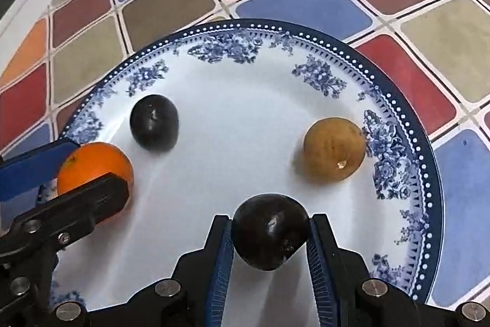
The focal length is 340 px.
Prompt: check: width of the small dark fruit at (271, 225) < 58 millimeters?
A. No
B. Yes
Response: B

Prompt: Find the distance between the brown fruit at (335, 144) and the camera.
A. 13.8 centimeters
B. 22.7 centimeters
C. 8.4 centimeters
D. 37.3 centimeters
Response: A

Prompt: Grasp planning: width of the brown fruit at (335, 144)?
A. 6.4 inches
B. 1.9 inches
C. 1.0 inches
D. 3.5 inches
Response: C

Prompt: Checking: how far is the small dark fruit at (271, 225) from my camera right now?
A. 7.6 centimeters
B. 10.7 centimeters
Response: B

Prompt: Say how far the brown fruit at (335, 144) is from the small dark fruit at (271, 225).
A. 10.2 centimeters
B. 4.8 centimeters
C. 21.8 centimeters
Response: B

